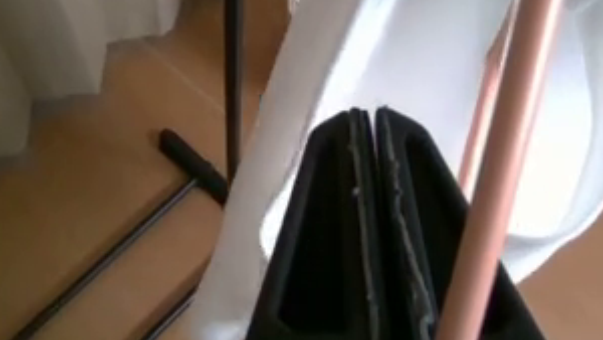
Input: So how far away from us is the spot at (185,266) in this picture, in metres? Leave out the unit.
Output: 1.257
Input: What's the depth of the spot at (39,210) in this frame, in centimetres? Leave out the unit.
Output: 128.5
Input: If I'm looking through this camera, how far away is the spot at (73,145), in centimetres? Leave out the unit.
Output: 135.3
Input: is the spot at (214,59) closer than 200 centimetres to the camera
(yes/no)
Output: yes
